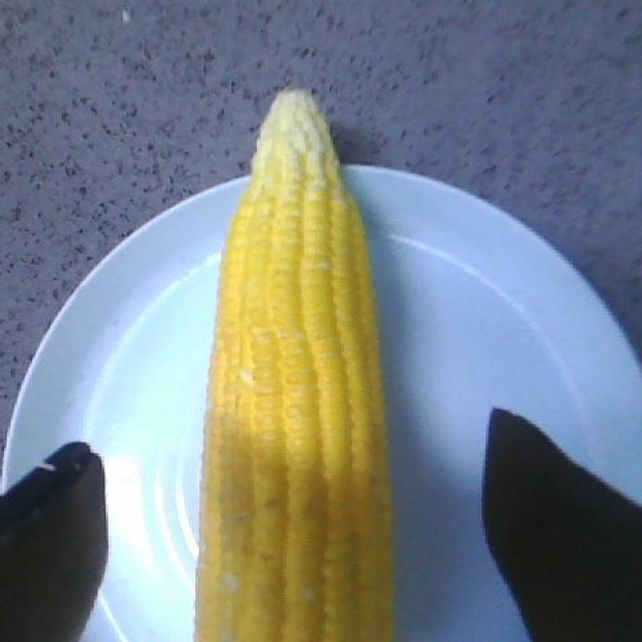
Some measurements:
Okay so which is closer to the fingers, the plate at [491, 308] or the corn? That would be the corn.
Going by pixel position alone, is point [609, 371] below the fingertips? No.
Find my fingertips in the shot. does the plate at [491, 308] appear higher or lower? The plate at [491, 308] is higher in the shot.
